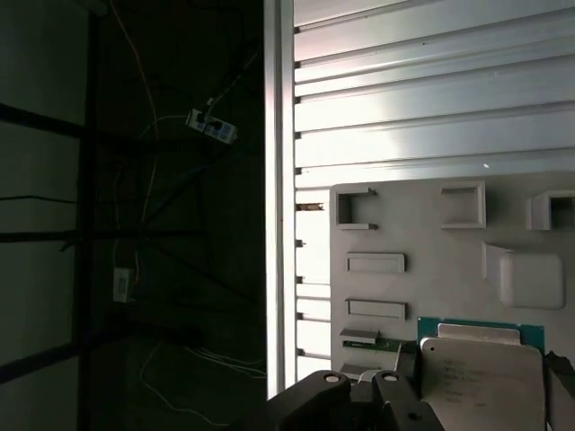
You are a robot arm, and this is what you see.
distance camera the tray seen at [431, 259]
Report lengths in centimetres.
32.1 cm

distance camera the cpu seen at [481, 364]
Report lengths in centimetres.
13.4 cm

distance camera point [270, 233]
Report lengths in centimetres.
39.0 cm

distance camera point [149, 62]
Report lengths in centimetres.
148.2 cm

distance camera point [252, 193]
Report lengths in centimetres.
127.2 cm

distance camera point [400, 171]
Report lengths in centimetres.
33.6 cm

